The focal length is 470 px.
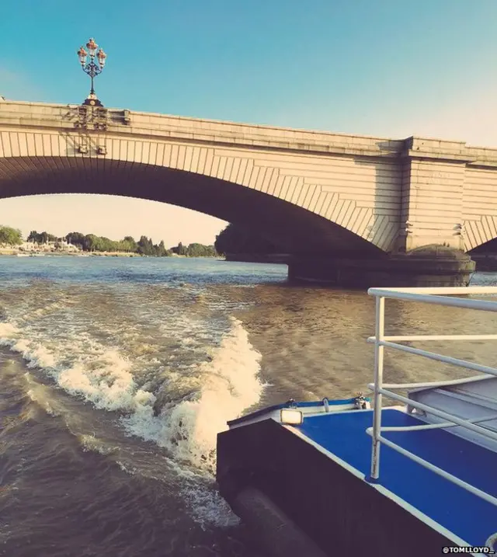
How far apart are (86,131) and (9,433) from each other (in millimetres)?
19230

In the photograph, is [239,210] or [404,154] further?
[239,210]

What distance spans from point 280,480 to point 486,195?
96.1 feet

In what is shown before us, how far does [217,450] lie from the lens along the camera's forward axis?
4.02 meters

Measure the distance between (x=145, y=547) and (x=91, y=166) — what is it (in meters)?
22.7

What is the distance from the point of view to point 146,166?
23.2 metres

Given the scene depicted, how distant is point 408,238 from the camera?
2595cm

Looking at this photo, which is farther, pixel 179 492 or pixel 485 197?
pixel 485 197

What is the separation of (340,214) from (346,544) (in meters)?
24.5

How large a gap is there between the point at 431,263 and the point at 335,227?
5.62m

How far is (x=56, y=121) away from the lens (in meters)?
21.0

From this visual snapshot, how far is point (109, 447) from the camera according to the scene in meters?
4.62

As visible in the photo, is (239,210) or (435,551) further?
(239,210)

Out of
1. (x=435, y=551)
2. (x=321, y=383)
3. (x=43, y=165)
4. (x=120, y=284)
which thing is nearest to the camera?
(x=435, y=551)

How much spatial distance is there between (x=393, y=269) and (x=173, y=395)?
22.1 meters

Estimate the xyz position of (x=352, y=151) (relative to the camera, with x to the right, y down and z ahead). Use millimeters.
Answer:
(5656, -6948, 25656)

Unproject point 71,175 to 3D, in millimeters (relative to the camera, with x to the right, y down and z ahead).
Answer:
(-9658, -5579, 25594)

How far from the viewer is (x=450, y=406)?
11.1 ft

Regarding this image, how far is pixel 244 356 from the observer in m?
8.60

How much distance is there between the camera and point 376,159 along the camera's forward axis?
86.5 feet

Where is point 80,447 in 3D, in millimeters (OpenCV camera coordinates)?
(-1640, 1651, 4586)

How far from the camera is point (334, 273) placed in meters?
31.9

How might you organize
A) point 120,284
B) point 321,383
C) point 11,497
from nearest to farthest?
point 11,497 → point 321,383 → point 120,284
